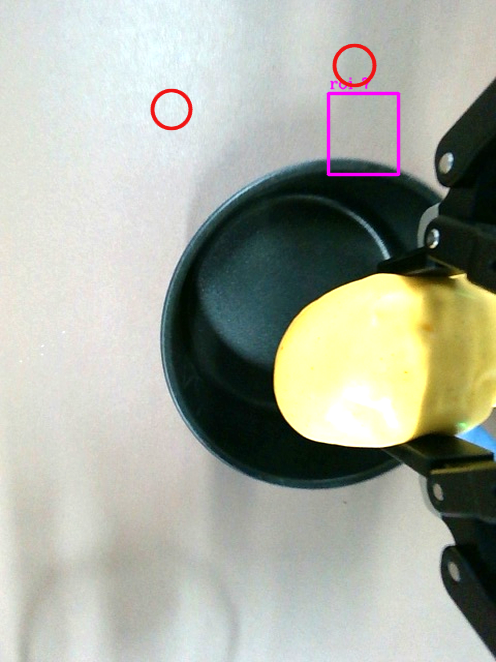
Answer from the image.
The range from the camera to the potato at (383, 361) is 12.4 centimeters.
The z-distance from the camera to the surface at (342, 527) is 33.3 centimeters.
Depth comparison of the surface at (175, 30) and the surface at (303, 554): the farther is the surface at (303, 554).
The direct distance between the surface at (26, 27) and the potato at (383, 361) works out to 26.4 centimeters.
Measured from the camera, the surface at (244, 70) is 24.1 centimeters away.
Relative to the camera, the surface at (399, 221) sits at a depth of 24.3 centimeters.
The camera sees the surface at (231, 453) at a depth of 21.3 centimeters.
